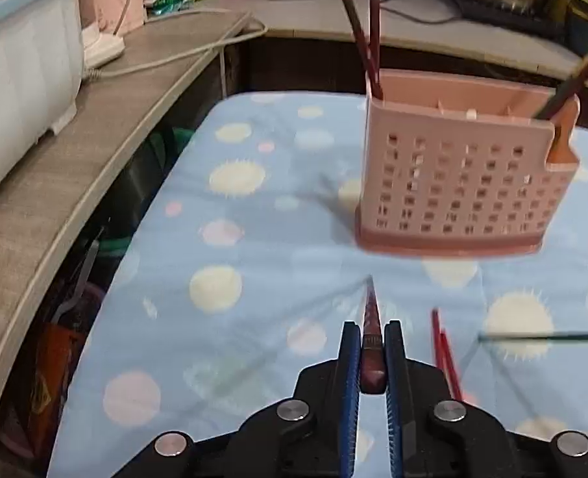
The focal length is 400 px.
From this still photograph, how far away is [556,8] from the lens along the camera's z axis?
2.342 ft

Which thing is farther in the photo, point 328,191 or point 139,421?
point 328,191

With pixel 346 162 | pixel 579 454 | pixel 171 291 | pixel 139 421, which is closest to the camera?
pixel 579 454

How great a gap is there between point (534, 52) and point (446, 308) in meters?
0.686

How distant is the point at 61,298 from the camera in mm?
539

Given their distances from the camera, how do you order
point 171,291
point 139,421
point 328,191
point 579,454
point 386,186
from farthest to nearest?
1. point 328,191
2. point 171,291
3. point 386,186
4. point 139,421
5. point 579,454

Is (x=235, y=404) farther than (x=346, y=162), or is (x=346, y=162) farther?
(x=346, y=162)

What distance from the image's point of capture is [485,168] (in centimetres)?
26.9

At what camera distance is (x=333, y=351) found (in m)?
0.287

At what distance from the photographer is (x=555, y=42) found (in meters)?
0.732

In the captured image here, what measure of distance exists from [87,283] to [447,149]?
21.02 inches

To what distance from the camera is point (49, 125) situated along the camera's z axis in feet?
1.227

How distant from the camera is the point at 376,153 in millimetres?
280

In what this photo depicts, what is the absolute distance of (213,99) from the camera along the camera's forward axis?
2.518 ft

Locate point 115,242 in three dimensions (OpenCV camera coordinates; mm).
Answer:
(-281, 7, 580)

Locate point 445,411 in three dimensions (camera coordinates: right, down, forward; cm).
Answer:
(2.9, 3.5, 7.0)

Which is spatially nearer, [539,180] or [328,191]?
[539,180]

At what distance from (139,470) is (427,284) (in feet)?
0.973

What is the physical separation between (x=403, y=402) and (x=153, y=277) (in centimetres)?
30.2

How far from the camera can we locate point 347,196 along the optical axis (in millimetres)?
401

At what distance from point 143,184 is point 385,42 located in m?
0.491

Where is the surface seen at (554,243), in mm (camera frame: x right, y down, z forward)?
(259, 6, 339)

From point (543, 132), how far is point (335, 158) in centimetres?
24.6
